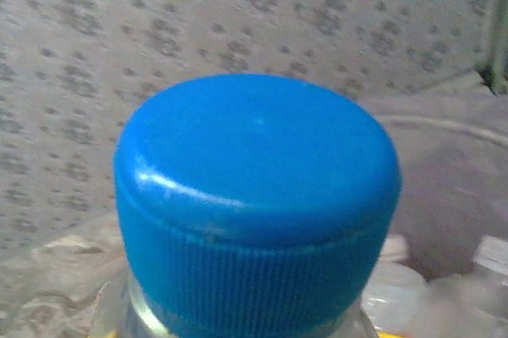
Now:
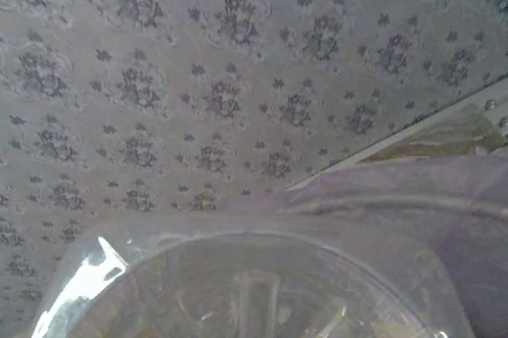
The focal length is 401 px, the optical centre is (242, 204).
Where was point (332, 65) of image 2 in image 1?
[333, 42]
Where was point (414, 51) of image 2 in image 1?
[401, 38]
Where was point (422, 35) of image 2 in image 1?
[410, 24]
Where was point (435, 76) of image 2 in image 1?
[415, 61]
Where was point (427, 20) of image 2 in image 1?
[416, 13]
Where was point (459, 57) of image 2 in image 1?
[437, 49]
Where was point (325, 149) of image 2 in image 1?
hidden
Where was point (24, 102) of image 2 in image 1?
[56, 36]
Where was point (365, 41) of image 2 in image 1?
[363, 23]
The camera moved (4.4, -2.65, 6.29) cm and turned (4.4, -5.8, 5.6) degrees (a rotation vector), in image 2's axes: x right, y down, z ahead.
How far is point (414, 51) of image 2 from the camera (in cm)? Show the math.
Match in image 1: (401, 38)
Lens distortion: small
Without the rotation = (401, 38) rotated by (-4.4, 5.8, -5.6) degrees = (428, 50)
Shift in x = 428 − 414 = 14 px
Pixels from centre = 428 − 242 = 186 px
Depth = (focal length × move right − pixels from centre × move ahead) ÷ shift = (401 × 4.4 − 186 × 6.29) ÷ 14 = (1764.4 − 1169.94) ÷ 14 = 594.46 ÷ 14 = 42.5 cm
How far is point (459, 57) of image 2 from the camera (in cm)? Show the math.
Match in image 1: (437, 49)
Lens distortion: small
Without the rotation = (437, 49) rotated by (-4.4, 5.8, -5.6) degrees = (468, 56)
Shift in x = 468 − 459 = 9 px, too small to triangulate
Estimated depth ≈ 43.2 cm
